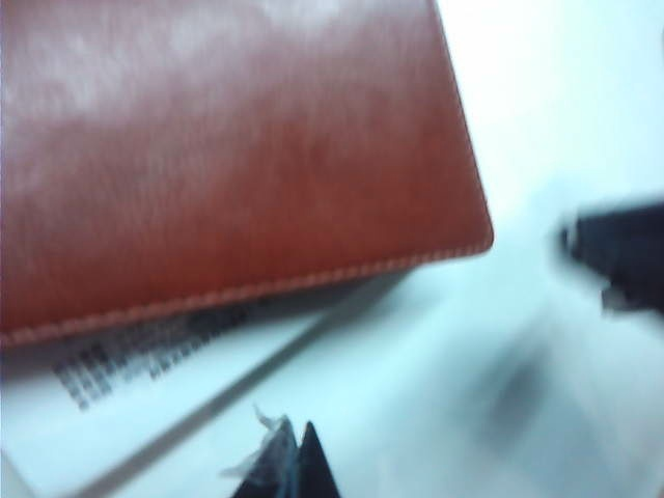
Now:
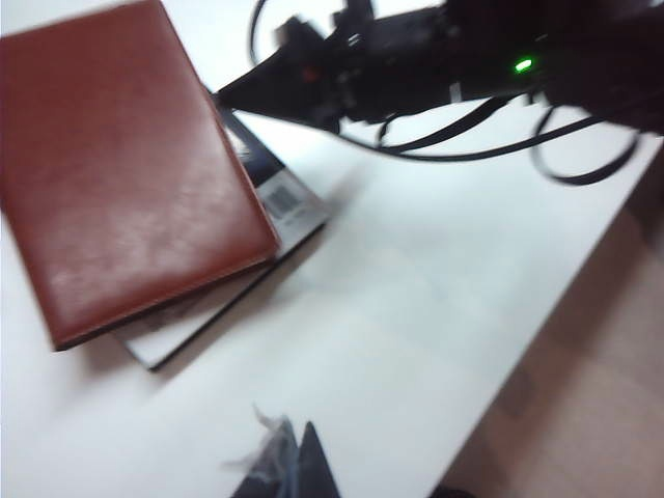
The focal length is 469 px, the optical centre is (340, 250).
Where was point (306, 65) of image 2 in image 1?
moved
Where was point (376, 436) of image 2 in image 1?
out of view
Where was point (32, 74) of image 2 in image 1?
out of view
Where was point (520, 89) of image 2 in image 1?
moved
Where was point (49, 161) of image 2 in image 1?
out of view
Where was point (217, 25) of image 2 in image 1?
out of view
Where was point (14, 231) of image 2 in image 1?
out of view
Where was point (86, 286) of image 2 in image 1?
out of view
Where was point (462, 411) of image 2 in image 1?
out of view
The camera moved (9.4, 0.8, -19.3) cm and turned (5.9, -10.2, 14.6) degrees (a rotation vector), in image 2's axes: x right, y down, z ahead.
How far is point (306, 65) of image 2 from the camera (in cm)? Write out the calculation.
Same point in image 1: it moved, so can't triangulate
Estimated depth ≈ 28.1 cm
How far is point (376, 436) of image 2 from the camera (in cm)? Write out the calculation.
Same point in image 1: out of view, so can't triangulate
Estimated depth ≈ 34.2 cm
